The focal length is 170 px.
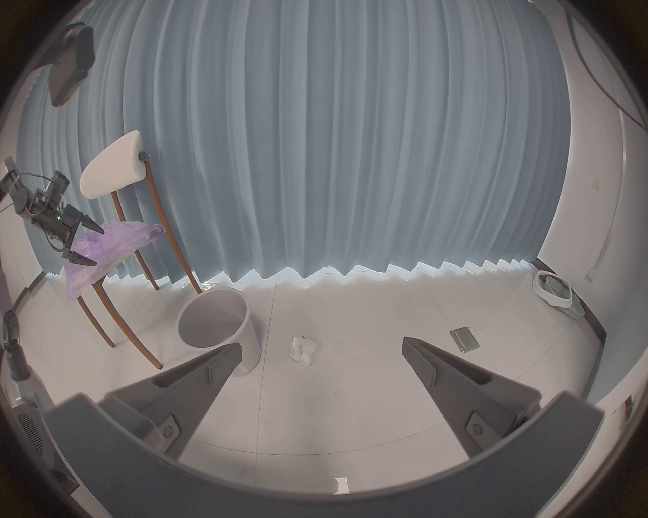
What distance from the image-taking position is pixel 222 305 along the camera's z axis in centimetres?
53.4

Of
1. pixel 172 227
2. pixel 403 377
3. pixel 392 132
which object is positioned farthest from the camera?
pixel 172 227

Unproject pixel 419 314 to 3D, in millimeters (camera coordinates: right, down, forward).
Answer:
(413, 235, 687)

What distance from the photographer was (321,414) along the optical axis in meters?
0.40

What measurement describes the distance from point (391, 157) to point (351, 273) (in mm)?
595

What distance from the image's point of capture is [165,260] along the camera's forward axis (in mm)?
715

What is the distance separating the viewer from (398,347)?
1.878 ft

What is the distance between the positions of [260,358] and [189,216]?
0.68 m

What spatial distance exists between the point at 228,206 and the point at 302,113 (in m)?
0.47

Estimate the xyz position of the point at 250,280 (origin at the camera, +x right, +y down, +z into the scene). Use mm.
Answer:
(-393, 106, 894)

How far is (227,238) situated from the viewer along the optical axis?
0.72 metres

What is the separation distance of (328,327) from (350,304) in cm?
15.4

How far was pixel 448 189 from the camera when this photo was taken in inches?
26.41

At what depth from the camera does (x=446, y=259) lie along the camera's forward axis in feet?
2.93

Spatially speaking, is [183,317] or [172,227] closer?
[183,317]

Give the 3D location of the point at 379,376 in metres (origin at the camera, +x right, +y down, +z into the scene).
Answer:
(0.181, 0.378, 0.493)

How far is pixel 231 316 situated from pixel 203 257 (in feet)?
1.40

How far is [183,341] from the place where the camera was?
1.123 ft

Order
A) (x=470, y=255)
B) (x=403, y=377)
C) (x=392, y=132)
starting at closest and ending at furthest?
1. (x=403, y=377)
2. (x=392, y=132)
3. (x=470, y=255)

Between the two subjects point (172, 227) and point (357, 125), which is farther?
point (172, 227)

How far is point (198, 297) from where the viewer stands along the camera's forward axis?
475 mm

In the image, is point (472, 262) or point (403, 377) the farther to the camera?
point (472, 262)

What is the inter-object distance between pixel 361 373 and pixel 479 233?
0.96 meters
